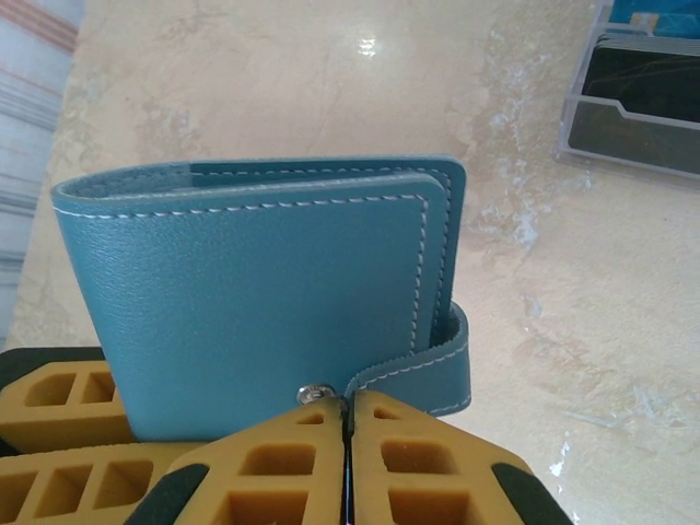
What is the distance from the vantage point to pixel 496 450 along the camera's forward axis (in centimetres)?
6.7

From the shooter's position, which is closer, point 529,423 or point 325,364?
point 325,364

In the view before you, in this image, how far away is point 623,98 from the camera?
0.669ft

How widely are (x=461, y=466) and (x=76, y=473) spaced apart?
0.283 ft

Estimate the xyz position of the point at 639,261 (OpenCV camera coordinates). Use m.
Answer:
(0.155, 0.001, 0.226)

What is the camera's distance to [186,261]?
0.076m

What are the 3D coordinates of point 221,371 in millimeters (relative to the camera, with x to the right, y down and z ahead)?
(-26, 23, 89)

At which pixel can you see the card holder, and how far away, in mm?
(264, 275), 79 mm

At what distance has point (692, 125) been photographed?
19.1 cm

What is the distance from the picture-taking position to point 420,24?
0.300 meters

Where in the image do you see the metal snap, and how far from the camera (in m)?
(315,392), 0.094 m

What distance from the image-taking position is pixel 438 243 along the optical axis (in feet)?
0.272

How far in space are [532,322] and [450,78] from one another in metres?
0.166

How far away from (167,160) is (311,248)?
382mm

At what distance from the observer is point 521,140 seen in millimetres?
261

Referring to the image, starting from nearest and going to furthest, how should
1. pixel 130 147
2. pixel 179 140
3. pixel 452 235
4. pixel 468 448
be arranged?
pixel 468 448, pixel 452 235, pixel 179 140, pixel 130 147

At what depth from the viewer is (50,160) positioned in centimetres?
50.5

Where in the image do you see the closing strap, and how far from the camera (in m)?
[438, 362], 0.094 m

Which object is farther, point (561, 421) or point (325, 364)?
point (561, 421)

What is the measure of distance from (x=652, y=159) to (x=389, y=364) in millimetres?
206
